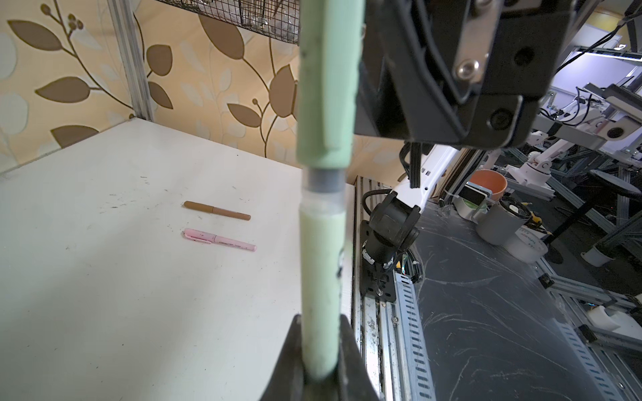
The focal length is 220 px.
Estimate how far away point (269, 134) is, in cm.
72.8
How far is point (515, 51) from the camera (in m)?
0.086
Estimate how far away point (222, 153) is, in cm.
65.3
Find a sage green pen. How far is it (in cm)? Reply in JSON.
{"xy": [331, 18], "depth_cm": 4.4}
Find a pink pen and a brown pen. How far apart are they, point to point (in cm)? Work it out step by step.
Pink pen: pixel (192, 234), depth ≈ 43.0 cm
Brown pen: pixel (197, 206), depth ≈ 47.8 cm
Offset across the image ≈ 5.2 cm
Depth offset = 47.8 − 43.0 = 4.8 cm
Straight-line distance = √(offset across the image² + depth offset²) = √(5.2² + 4.8²) = 7.1 cm
